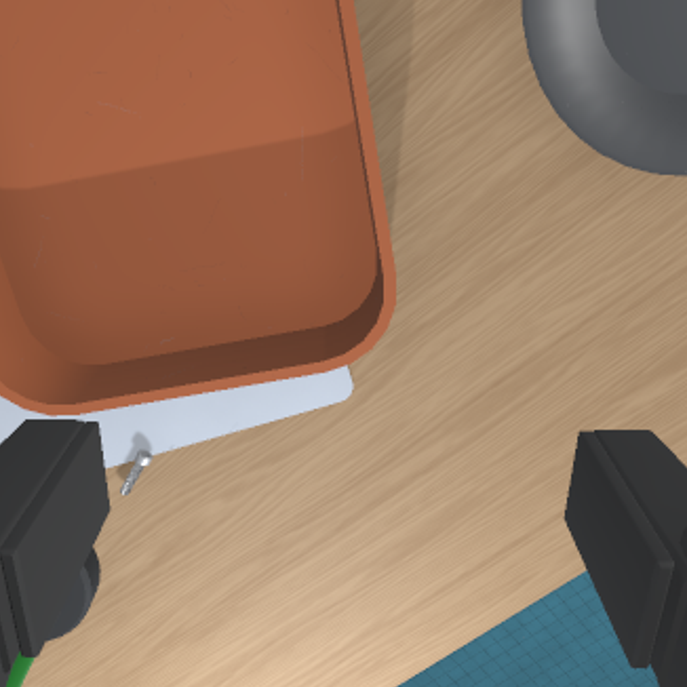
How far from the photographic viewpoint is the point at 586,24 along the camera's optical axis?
34.5 centimetres

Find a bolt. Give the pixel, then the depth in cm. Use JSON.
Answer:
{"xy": [135, 470], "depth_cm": 42.6}

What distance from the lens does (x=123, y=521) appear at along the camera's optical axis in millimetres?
448

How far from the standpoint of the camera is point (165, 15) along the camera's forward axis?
342mm

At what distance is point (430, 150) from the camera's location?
371mm

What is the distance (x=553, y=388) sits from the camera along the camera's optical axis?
1.384 ft

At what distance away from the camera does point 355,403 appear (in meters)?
0.422

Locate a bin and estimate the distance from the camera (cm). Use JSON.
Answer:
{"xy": [102, 53], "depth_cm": 34.7}

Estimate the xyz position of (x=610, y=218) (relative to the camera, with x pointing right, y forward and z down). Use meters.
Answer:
(0.144, 0.386, -0.068)

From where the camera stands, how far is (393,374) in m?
0.416

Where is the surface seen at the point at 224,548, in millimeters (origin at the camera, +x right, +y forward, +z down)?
(-77, 457, 132)

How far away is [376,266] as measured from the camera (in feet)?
1.273
